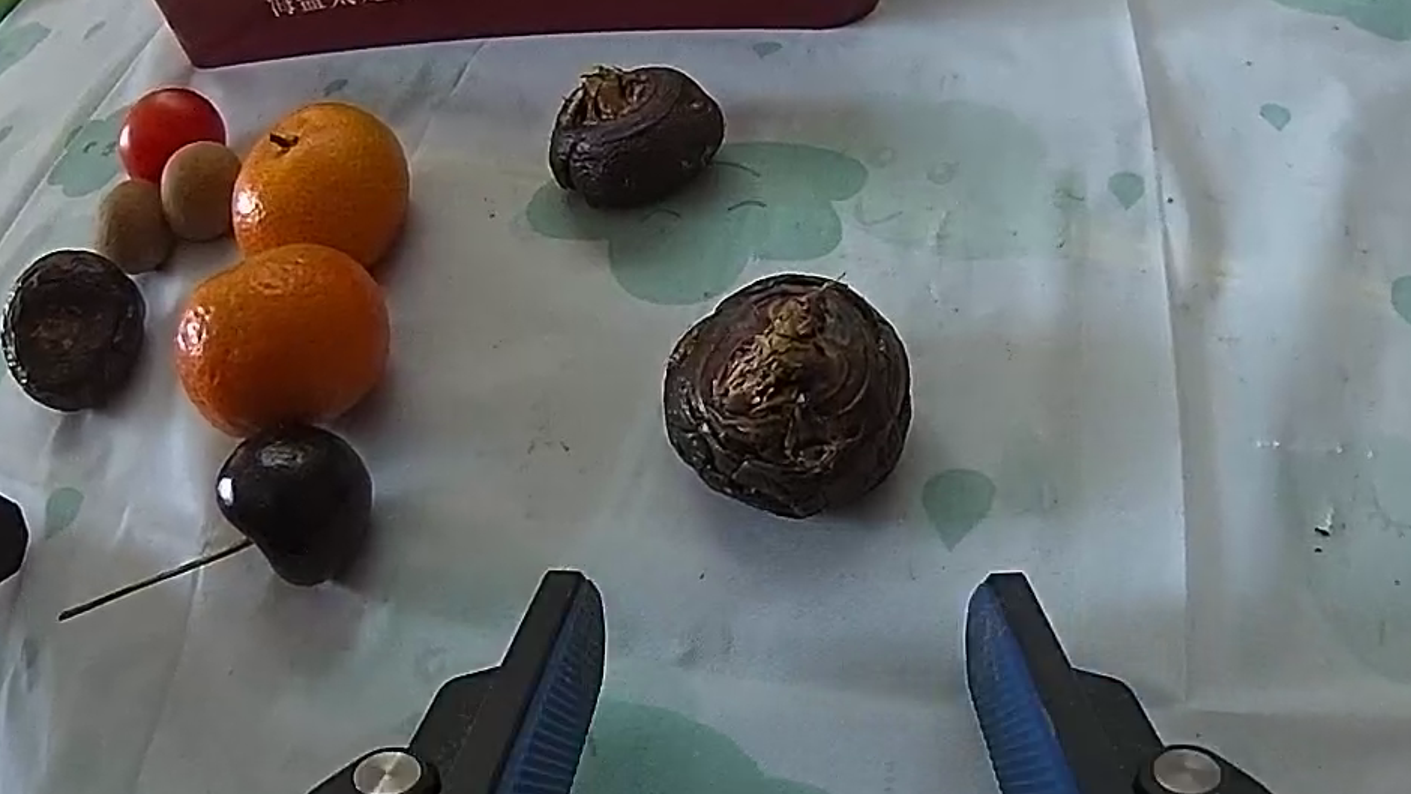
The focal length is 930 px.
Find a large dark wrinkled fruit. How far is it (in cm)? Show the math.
Position in the image: (791, 386)
Edge pixels: (707, 484), (877, 314)
Span in pixels = sqrt((877 - 707)^2 + (484 - 314)^2) = 240 px
Real span: about 3.7 cm
Depth = focal length * real span / span in pixels = 930 * 3.7 / 240 = 14.3 cm
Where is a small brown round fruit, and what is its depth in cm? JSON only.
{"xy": [200, 176], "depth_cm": 19.3}
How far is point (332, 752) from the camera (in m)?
0.130
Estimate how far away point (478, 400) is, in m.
0.167
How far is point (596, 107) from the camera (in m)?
0.180
